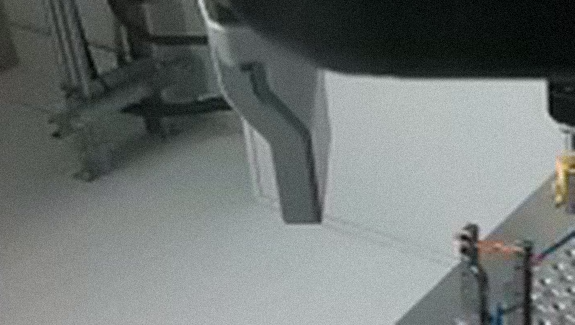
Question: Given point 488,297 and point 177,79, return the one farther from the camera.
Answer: Point 177,79

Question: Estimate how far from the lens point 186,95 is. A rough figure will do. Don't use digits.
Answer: Two hundred forty-three centimetres

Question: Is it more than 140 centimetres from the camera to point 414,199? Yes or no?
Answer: Yes

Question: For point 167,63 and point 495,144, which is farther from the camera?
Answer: Point 167,63

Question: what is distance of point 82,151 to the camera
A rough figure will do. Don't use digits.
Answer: Two hundred twenty-nine centimetres

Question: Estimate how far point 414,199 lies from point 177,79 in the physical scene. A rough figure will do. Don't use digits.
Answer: Eighty-one centimetres

